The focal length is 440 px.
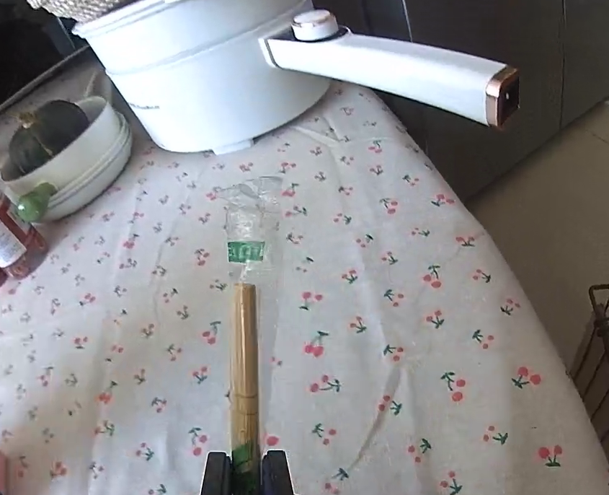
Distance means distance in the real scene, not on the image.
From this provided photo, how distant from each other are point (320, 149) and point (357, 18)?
0.227 m

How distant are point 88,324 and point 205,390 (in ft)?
0.446

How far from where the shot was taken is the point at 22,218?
0.370 meters

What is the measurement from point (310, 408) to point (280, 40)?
28.2 centimetres

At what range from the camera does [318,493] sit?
0.196m

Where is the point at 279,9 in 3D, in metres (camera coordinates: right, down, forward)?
(-0.015, -0.213, 0.354)

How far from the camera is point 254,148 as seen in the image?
1.407 ft

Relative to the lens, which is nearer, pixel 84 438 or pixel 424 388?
pixel 424 388

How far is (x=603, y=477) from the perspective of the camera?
0.162m

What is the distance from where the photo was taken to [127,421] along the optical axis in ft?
0.831

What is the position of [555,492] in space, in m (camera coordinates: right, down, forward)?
(0.125, 0.106, 0.164)

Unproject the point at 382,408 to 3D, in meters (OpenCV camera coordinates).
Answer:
(0.043, 0.083, 0.221)

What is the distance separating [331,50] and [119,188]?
0.272m

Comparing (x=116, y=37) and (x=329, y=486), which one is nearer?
(x=329, y=486)

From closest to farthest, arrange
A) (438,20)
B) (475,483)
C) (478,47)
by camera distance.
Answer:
(475,483)
(438,20)
(478,47)

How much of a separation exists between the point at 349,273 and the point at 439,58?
6.19 inches

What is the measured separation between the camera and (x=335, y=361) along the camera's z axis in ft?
0.818

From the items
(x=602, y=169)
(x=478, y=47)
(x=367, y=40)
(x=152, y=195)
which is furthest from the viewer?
(x=602, y=169)

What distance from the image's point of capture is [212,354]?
10.83 inches

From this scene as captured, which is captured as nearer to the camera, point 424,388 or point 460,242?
point 424,388

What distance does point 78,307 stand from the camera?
1.121ft

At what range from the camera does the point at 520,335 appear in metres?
0.228

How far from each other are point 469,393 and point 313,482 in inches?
3.71
